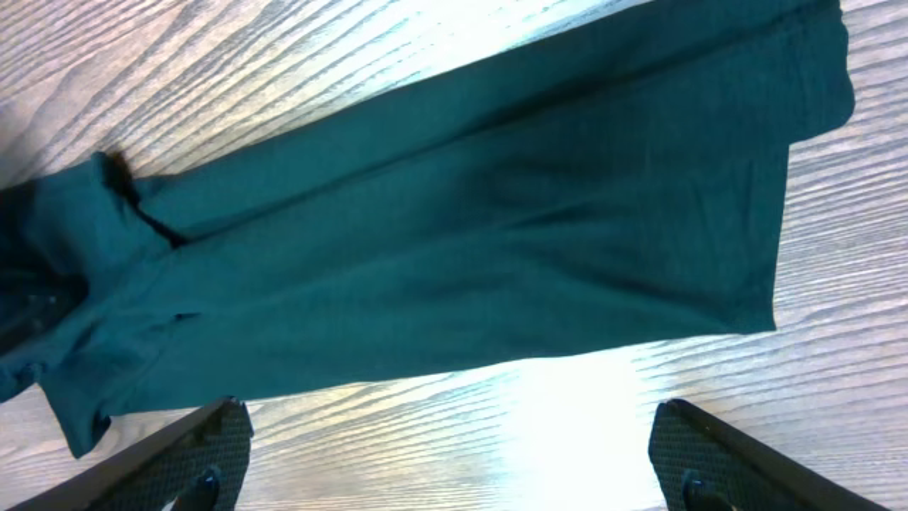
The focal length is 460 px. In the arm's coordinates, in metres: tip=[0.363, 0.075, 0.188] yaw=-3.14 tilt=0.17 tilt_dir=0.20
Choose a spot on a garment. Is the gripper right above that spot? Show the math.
Garment: pixel (525, 212)
Going straight down, the gripper lands at: (507, 167)
Gap right in the image ≈ 0.013 m
Gap up in the image ≈ -0.026 m
Image right, in the arm's axes = (cos(yaw), sin(yaw)) = (cos(-3.14), sin(-3.14)) = (-1.000, -0.002)
Image up, in the arm's axes = (-sin(yaw), cos(yaw)) = (0.002, -1.000)
Move = gap right · image right + gap up · image up = 0.013 · (-1.000, -0.002) + (-0.026) · (0.002, -1.000) = (-0.013, 0.026) m
Goal = tip + move = (0.363, 0.075) + (-0.013, 0.026) = (0.350, 0.101) m
Length of the move = √((-0.013)² + 0.026²) = 0.029 m
Lined up (within 0.02 m)? 0.029 ≥ 0.02, so no
